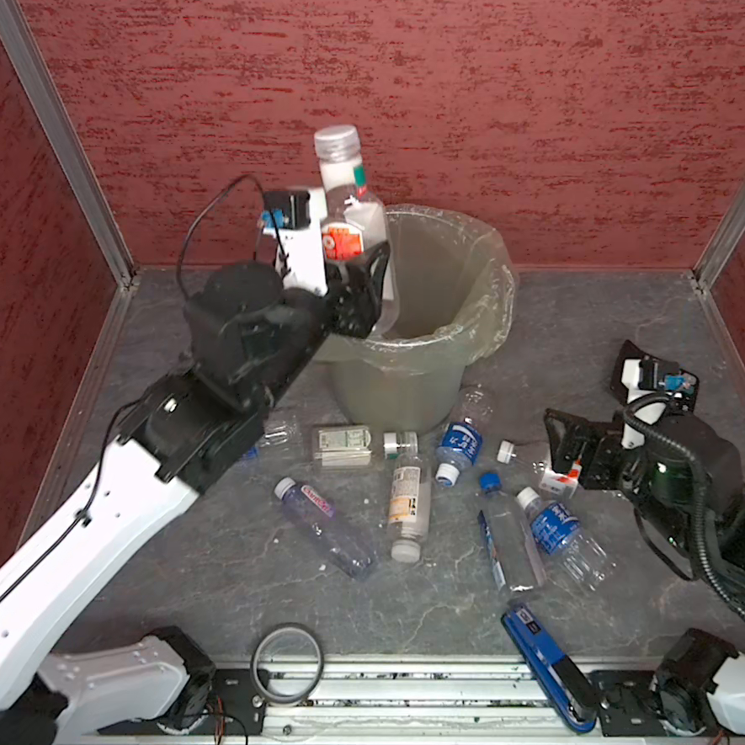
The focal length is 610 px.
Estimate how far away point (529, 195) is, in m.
1.113
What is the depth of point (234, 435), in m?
0.460
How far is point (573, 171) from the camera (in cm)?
108.3
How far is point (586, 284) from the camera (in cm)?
121.7
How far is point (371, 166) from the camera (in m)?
1.071
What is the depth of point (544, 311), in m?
1.181
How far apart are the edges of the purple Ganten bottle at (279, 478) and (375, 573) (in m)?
0.195
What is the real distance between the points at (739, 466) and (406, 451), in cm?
51.9
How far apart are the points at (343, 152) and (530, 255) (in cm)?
76.3
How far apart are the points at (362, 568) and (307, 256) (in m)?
0.497
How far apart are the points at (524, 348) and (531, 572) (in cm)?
40.8
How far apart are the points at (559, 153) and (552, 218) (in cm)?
14.6
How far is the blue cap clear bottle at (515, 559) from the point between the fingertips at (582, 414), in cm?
27.3
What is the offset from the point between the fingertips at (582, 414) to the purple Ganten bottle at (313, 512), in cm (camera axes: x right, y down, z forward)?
-33.7, 16.1, 15.0
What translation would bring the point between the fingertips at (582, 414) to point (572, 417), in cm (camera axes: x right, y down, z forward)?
-3.8, -0.9, -8.5
